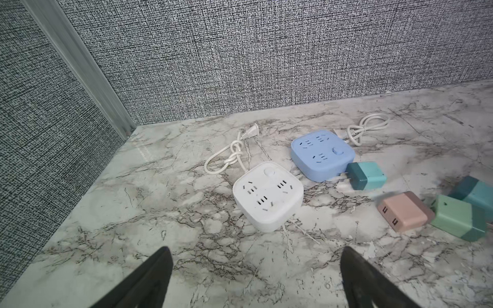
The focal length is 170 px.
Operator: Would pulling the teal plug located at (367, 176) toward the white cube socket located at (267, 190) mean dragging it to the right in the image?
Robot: No.
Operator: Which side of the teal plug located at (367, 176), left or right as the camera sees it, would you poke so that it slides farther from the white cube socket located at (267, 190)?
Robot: Left.
